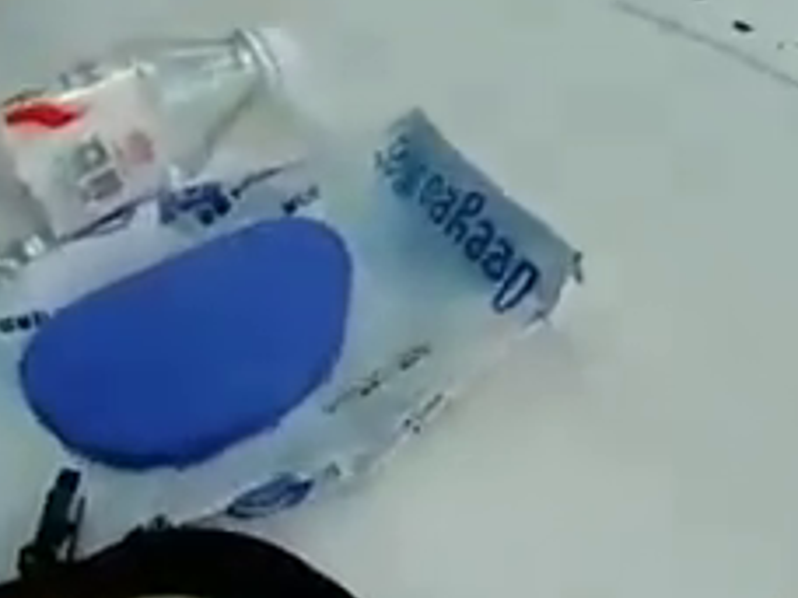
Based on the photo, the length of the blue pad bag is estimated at 10.1 centimetres.
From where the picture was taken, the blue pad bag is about 21.6 centimetres away.
